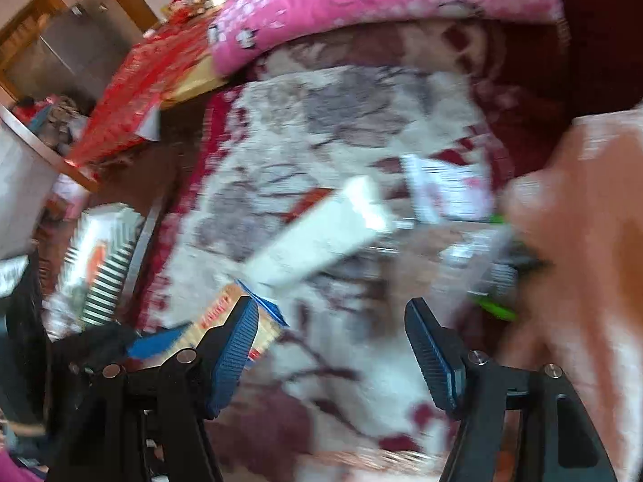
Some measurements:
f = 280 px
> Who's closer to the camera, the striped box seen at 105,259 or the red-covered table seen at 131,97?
The striped box
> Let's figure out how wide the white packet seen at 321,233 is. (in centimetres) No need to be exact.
4 centimetres
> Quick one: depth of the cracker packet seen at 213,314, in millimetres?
176 millimetres
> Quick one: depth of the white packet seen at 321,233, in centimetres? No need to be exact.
20 centimetres
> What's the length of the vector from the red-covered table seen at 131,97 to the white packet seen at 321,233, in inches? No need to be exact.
41 inches
